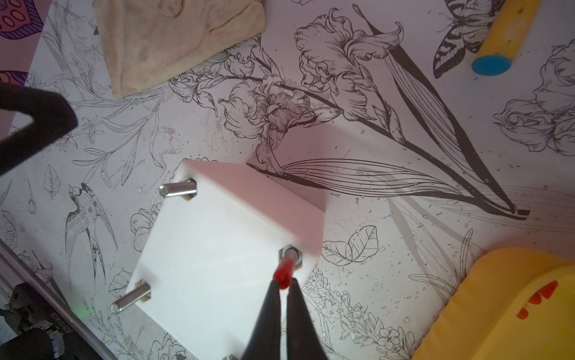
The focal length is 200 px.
How far do I need to slide sideways to line up with the yellow tray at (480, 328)? Answer: 14.4 centimeters to the right, more or less.
in gripper-cam coordinates, is the yellow tray an up move or a down move? Answer: Go down.
How far forward, along the gripper's axis, is the yellow tray from the tips of the jaws? Answer: 2.5 centimeters forward.
